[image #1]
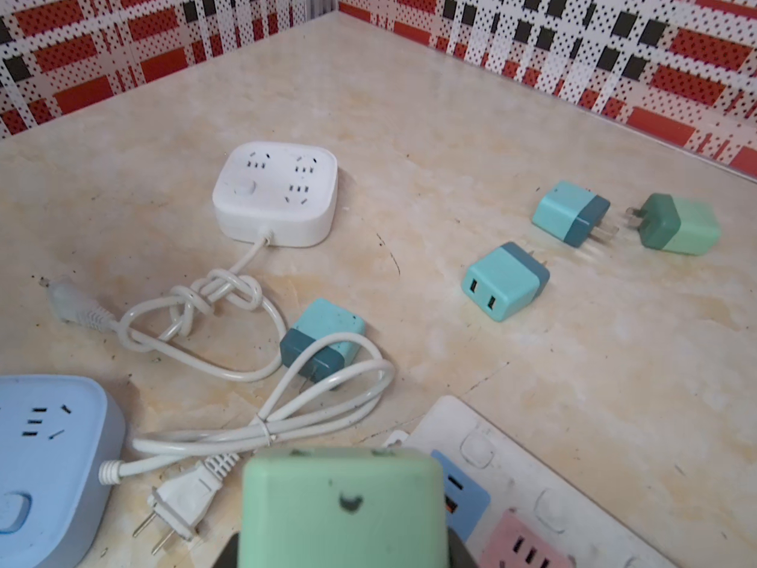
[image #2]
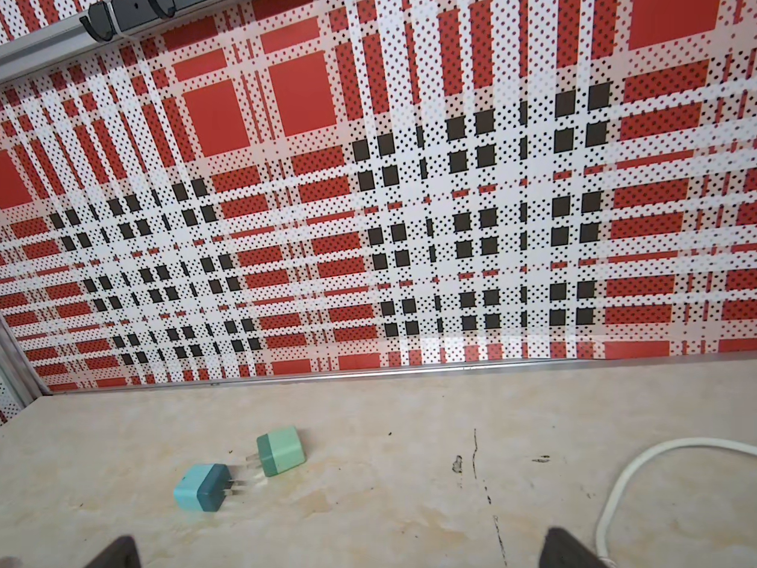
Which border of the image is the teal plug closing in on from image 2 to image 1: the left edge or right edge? Right edge
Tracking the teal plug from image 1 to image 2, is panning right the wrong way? Yes
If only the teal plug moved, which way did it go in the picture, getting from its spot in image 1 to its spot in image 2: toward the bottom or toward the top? Toward the bottom
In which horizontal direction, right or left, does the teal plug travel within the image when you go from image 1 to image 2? Left
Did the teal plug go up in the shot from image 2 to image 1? Yes
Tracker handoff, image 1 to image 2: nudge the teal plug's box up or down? Down
